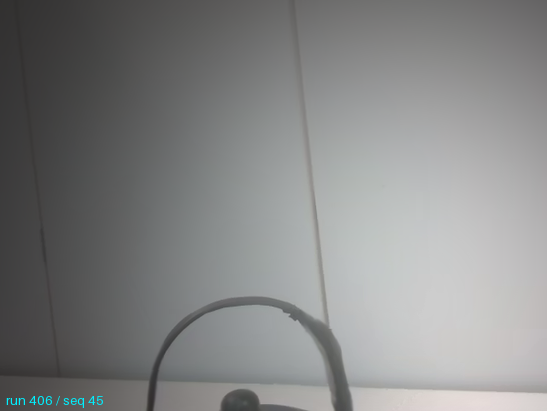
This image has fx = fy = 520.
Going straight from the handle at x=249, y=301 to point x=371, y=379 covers 0.165 meters.
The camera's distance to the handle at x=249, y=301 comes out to 0.622 meters.
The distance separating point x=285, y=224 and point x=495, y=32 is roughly 0.292 meters.
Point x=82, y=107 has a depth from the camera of 0.676 meters.
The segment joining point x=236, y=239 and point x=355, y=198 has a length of 0.154 meters.
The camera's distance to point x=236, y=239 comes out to 0.622 meters.
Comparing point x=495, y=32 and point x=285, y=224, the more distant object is point x=285, y=224.
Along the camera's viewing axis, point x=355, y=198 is 0.567 meters out.
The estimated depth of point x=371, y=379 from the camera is 0.579 meters.
